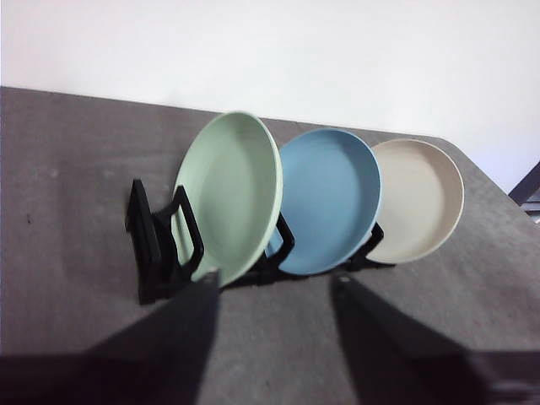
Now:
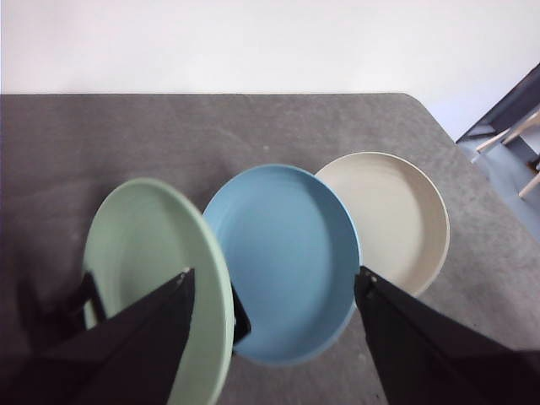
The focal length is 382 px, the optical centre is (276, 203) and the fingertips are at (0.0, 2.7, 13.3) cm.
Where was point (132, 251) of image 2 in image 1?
[212, 176]
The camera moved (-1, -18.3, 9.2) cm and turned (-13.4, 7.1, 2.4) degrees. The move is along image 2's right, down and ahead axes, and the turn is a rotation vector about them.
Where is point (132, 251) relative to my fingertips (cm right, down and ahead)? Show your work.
Same point in image 1: (212, 176)
Lens distortion: small
With the camera's turn undone = (212, 176) rotated by (13.4, -7.1, -2.4) degrees = (155, 85)
Disparity in y = 85 - 251 = -166 px
Pixels from centre = 85 - 203 = -118 px
Depth = (focal length × move down - pixels from centre × move ahead) / disparity = (382 × (-18.3) - (-118) × 9.2) / (-166) = (-6990.6 - (-1085.6)) / (-166) = -5905 / (-166) = 35.6 cm
Right of the camera = (x - centre x) × depth / focal length = (132 - 276) × 35.6 / 382 = -13.4 cm
Down from the camera = (y - centre y) × depth / focal length = (251 - 203) × 35.6 / 382 = 4.5 cm
From the fingertips = (right, down, depth) - fingertips = (-13.4, 4.5, 35.6) - (0.0, 2.7, 13.3) = (-13.4, 1.8, 22.3) cm
Is that point where the fingertips would close? no
